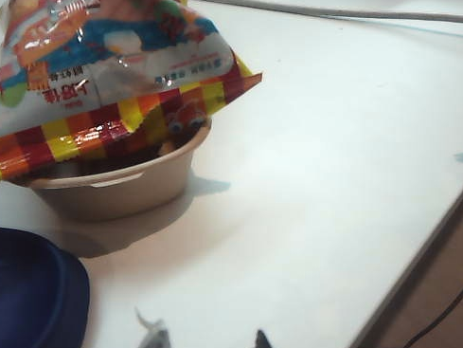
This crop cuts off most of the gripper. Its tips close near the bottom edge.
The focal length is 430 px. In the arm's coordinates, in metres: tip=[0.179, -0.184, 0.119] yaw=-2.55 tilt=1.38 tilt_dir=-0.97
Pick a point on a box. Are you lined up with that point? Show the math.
Box: at (116, 192)
Going straight down, the gripper lands: below the picture
Error right in the picture: about -0.062 m
Error up in the picture: about 0.109 m
Picture right, in the arm's axes = (cos(yaw), sin(yaw)) = (cos(-2.55), sin(-2.55)) = (-0.830, -0.558)
Picture up, in the arm's axes = (-sin(yaw), cos(yaw)) = (0.558, -0.830)
Move = error right * picture right + error up * picture up = -0.062 * (-0.830, -0.558) + 0.109 * (0.558, -0.830) = (0.112, -0.056) m
Goal = tip + move = (0.179, -0.184) + (0.112, -0.056) = (0.291, -0.240) m
Distance to move = sqrt(0.112^2 + (-0.056)^2) = 0.125 m
Lined up (within 0.02 m)? 0.125 >= 0.02, so no
